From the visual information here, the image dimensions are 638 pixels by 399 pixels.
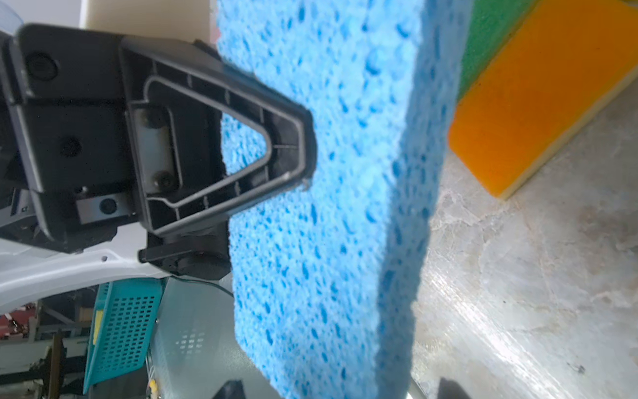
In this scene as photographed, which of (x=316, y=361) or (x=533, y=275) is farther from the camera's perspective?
(x=533, y=275)

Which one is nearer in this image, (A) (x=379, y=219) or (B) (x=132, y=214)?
(A) (x=379, y=219)

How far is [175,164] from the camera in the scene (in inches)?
5.13

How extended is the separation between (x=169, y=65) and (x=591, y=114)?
21.9 centimetres

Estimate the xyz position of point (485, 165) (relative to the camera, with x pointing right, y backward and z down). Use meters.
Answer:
(0.113, -0.216, -0.021)

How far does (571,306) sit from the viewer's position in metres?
0.183

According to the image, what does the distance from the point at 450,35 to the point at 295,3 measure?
4.1 centimetres

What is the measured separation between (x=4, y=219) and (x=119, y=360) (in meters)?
0.626

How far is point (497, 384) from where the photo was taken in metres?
0.209

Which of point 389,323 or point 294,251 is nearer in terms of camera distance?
point 389,323

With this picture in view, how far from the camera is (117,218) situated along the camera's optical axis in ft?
0.455

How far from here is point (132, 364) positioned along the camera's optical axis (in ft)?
2.470

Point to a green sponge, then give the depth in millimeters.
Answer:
(494, 5), 227 millimeters

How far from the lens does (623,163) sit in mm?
175

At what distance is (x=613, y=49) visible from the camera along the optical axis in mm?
171

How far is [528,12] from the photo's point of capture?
0.212m

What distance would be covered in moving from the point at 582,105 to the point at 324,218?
0.184 metres

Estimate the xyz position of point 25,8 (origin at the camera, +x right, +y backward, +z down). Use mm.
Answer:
(-368, -446, -225)
